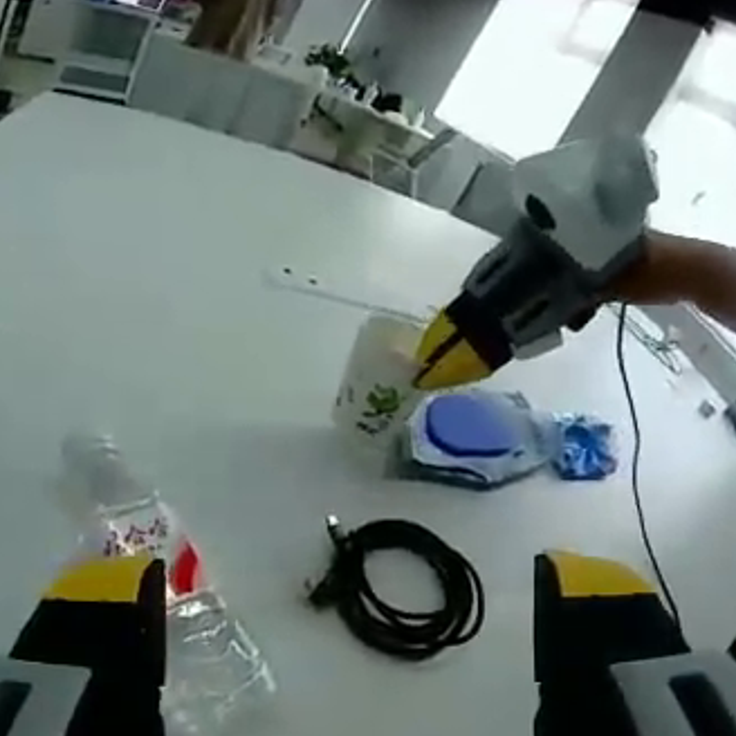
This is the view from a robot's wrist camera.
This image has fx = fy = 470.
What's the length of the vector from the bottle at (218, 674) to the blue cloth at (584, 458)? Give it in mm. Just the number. 494
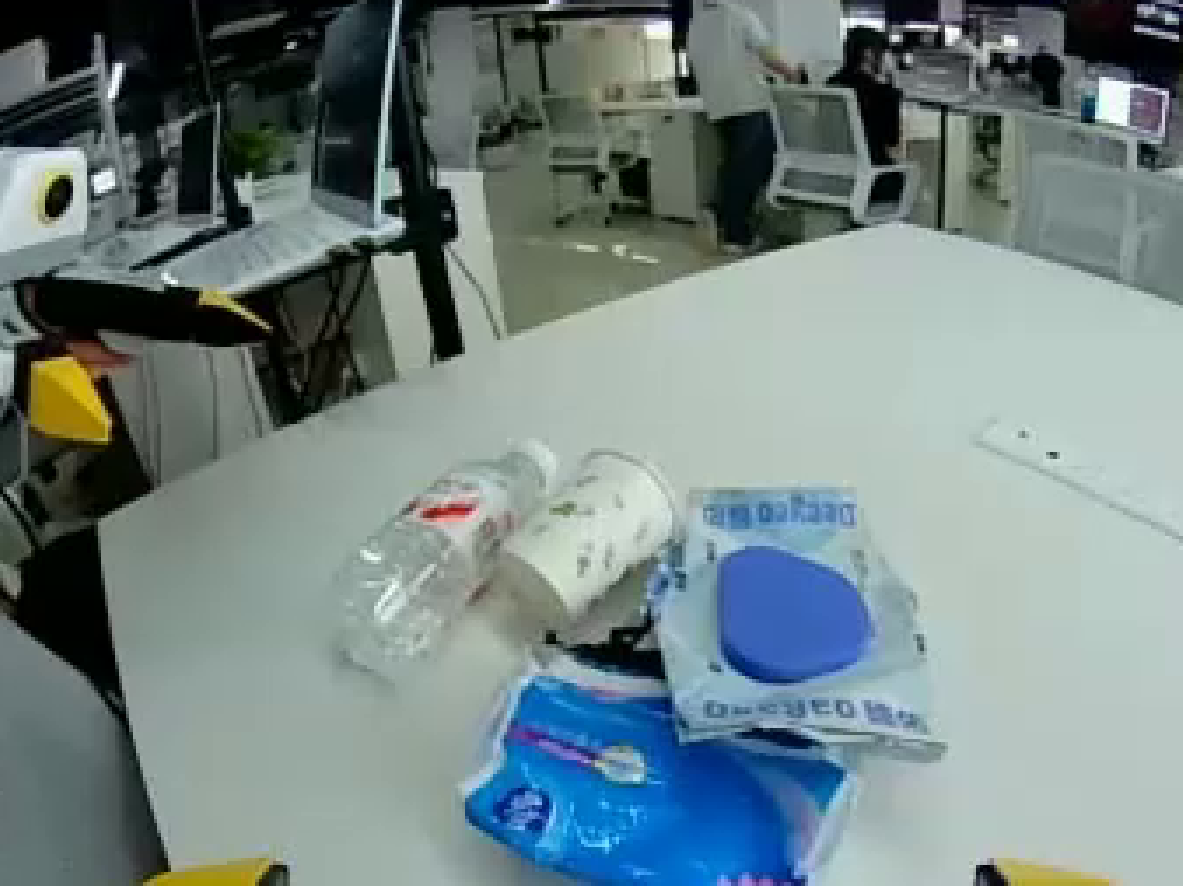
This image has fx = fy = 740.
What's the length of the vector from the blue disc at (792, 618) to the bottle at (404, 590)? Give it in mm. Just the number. 190
